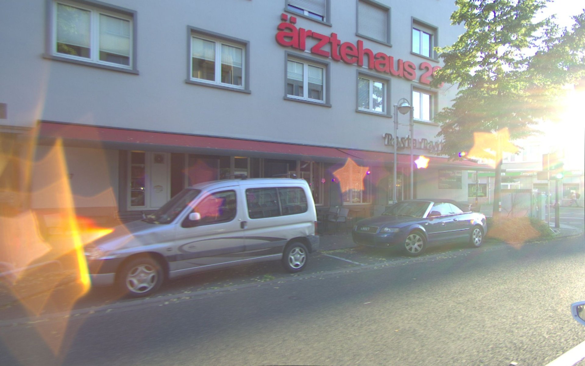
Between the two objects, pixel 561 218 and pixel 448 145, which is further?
pixel 561 218

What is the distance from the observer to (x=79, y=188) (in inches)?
306

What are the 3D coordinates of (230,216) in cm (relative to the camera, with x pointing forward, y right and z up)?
(504, -109, -51)

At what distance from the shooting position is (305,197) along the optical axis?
6.01m

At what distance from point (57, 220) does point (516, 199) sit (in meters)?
15.6

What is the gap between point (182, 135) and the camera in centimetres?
866

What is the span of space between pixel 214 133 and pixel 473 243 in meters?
8.30

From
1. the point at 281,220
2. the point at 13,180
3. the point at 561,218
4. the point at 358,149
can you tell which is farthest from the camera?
the point at 561,218

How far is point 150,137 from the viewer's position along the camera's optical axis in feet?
24.4

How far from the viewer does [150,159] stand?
8.79 m

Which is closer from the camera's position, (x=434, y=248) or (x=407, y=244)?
(x=407, y=244)

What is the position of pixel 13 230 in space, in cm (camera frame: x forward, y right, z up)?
(540, -507, -78)

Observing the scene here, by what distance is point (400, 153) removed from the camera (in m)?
12.9

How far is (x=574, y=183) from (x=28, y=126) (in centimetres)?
4455

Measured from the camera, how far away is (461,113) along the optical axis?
11.5 m

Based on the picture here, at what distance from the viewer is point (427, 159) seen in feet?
41.1

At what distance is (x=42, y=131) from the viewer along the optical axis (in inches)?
244

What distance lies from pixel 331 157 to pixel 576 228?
35.8ft

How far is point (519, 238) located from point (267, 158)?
27.8 ft

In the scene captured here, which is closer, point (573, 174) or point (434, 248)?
point (434, 248)

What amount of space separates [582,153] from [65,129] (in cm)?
4403

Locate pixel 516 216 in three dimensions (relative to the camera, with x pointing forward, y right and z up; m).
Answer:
(10.46, 7.74, -1.06)

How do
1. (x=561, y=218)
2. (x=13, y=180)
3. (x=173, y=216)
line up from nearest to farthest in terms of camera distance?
(x=173, y=216), (x=13, y=180), (x=561, y=218)
